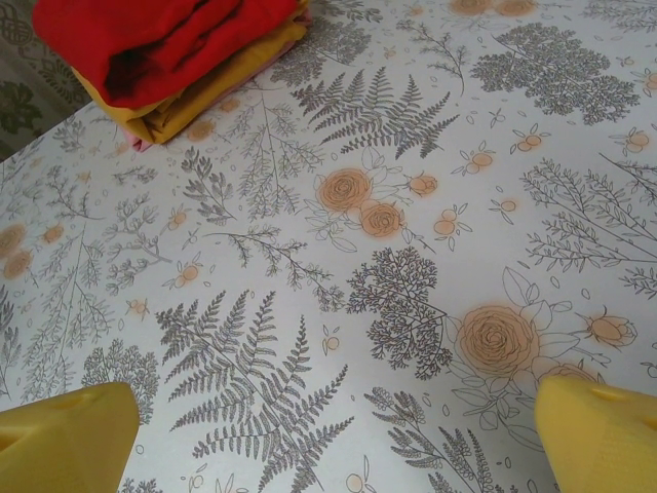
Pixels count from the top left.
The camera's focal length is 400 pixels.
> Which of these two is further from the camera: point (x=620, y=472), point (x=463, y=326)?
point (x=463, y=326)
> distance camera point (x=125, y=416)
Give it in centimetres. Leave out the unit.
9.0
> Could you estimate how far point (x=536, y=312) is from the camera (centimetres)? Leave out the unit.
21.6
